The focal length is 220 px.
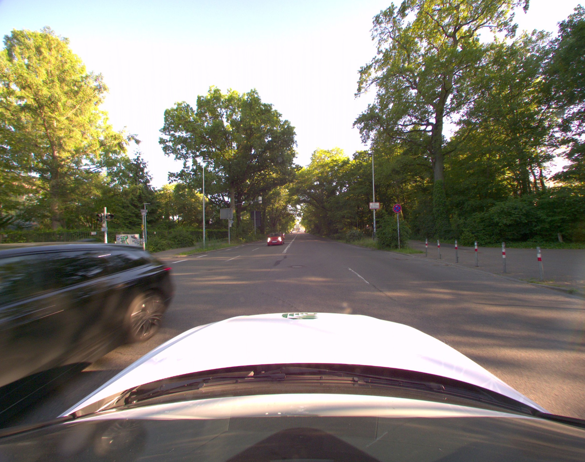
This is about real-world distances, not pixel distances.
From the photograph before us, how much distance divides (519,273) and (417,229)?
823 inches

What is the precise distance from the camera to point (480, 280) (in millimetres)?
6435

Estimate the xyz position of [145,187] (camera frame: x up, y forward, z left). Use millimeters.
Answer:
(5272, 27425, 18899)

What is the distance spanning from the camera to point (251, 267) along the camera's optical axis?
9291mm

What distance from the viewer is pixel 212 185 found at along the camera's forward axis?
78.8 ft

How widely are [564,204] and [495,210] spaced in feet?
10.7

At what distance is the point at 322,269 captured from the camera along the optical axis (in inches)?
331

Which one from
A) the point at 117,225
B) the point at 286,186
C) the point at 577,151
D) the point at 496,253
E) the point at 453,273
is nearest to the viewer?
the point at 453,273

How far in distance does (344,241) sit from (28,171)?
101 ft

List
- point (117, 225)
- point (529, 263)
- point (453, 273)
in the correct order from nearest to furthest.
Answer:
point (453, 273) → point (529, 263) → point (117, 225)

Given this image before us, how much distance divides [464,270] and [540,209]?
42.2 ft

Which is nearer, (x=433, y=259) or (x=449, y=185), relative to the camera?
(x=433, y=259)

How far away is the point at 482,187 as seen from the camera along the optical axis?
1776cm

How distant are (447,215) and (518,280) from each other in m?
16.1

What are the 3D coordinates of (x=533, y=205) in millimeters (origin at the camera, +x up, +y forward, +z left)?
(1777, 16111, -17423)

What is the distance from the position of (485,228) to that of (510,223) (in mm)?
1531

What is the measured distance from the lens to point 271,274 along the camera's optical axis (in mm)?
7609

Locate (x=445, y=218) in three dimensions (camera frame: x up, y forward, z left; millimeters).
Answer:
(1044, 20293, -13827)

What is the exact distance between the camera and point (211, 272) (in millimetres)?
8688

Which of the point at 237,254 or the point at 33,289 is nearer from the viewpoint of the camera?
the point at 33,289

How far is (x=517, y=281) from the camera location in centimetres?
616

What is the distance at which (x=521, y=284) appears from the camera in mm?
5968
